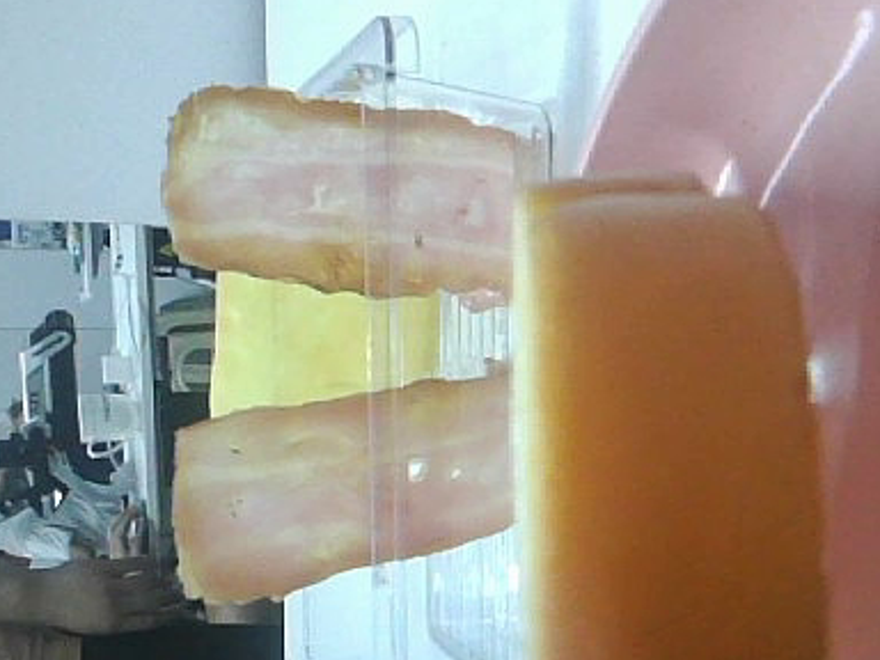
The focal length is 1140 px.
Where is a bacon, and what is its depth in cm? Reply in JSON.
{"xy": [324, 193], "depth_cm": 26.8}
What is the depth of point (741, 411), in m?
0.08
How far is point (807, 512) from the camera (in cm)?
7.7
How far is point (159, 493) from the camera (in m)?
2.02
